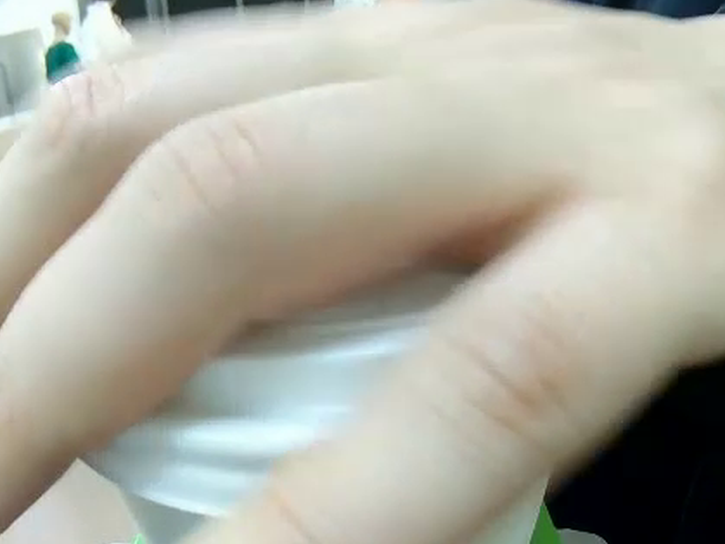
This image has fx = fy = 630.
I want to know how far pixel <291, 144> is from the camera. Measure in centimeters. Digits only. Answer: 6.9
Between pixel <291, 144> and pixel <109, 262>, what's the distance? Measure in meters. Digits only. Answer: 0.024
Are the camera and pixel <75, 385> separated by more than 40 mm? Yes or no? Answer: Yes
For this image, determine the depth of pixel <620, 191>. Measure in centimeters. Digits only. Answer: 7.3
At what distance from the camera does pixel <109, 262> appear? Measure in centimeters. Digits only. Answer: 6.7
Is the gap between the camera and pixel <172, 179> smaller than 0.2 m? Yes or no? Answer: Yes
